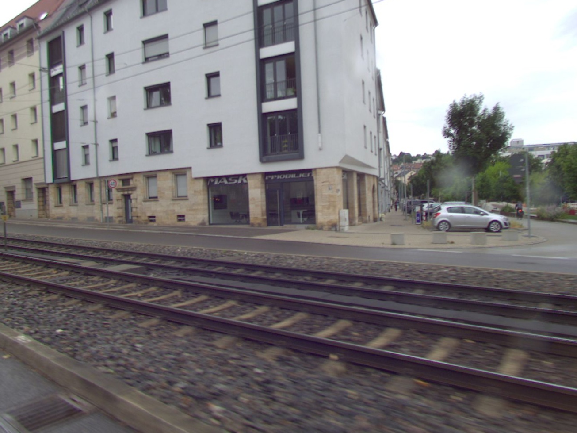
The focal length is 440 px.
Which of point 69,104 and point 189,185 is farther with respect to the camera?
point 69,104

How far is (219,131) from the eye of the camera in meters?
31.0

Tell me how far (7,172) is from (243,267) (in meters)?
41.6

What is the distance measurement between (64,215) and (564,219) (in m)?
40.9

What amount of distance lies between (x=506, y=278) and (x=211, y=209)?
21.8 m

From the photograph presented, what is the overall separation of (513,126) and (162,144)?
23.5m

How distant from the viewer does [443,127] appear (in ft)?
90.6

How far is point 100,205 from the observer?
32804mm

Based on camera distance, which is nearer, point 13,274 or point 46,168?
point 13,274

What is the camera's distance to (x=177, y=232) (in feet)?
77.9

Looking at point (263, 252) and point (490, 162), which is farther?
point (490, 162)

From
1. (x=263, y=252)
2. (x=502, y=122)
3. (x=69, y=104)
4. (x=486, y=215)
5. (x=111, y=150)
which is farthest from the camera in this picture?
(x=69, y=104)

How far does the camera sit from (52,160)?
36392 mm

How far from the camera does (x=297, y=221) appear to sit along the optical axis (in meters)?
30.5

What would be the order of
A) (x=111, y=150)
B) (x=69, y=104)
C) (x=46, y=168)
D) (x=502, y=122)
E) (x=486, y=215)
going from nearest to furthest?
1. (x=486, y=215)
2. (x=502, y=122)
3. (x=111, y=150)
4. (x=69, y=104)
5. (x=46, y=168)

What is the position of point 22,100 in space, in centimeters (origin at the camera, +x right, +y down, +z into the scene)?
(-2485, -1052, 3967)

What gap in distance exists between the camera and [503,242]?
1805cm

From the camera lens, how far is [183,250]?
49.2 feet

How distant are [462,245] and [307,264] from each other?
8225 mm

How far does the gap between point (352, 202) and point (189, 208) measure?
10.5 m

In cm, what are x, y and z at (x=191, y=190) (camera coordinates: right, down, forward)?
(-623, -162, 2807)

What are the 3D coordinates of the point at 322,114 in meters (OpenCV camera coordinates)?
(1.85, -5.36, 23.81)

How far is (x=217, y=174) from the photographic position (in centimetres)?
2695
